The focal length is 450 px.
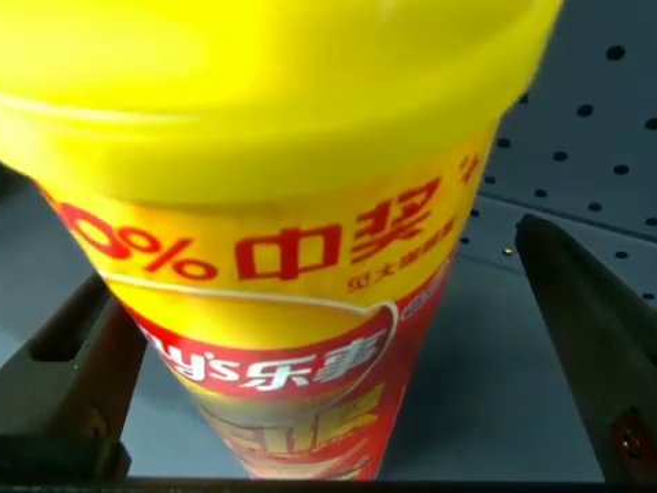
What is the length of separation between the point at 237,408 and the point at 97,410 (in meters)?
0.025

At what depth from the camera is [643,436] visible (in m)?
0.078

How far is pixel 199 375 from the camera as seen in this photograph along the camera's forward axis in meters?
0.074

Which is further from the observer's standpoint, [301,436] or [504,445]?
[504,445]

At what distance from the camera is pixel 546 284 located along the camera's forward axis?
0.361 ft

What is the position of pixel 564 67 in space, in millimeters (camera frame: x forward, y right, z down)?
(174, 89, -67)

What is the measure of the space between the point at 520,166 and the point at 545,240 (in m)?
0.113

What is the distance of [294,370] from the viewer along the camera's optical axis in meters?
0.070

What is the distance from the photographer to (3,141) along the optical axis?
4.0 centimetres

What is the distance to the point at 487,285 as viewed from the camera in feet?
0.859

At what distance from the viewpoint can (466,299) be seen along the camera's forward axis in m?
0.258

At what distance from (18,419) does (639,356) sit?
3.98 inches

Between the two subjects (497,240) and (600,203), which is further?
(497,240)

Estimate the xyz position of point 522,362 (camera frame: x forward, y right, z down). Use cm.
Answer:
(23.7, 9.9, 6.0)

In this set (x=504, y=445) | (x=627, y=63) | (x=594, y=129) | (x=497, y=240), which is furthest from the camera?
(x=497, y=240)

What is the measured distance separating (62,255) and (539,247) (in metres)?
0.282

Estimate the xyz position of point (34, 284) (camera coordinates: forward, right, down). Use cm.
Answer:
(27.0, -18.2, 2.3)

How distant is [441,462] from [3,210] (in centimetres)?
32.2

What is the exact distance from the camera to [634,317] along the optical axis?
88mm

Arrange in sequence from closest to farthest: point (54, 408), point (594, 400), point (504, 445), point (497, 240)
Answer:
point (54, 408), point (594, 400), point (504, 445), point (497, 240)

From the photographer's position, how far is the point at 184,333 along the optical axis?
63 mm

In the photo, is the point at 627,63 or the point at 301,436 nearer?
the point at 301,436

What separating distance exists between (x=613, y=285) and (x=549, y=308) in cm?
1.7
